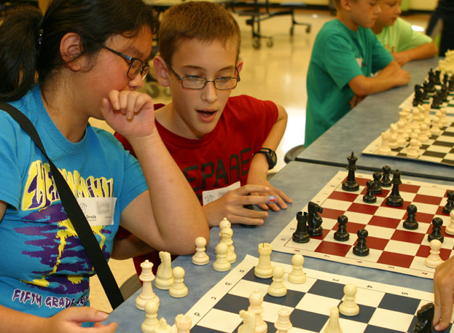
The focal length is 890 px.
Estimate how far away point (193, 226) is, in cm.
158.6
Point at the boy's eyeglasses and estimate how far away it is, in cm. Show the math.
Location: (203, 81)
Opposite edges: (176, 77), (236, 83)
Apparent size = √((236 - 176)² + (83 - 77)²) = 60 px
True size ≈ 12.2 cm
Depth = focal length · true size / apparent size = 890 · 12.2 / 60 = 181.0 cm
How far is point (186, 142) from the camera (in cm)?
188.7
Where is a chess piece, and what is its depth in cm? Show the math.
Location: (146, 285)
Opposite edges: (143, 310), (147, 260)
Apparent size = √((147 - 143)² + (310 - 260)²) = 50 px
True size ≈ 7.9 cm
Depth = focal length · true size / apparent size = 890 · 7.9 / 50 = 140.6 cm
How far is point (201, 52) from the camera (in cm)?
178.5
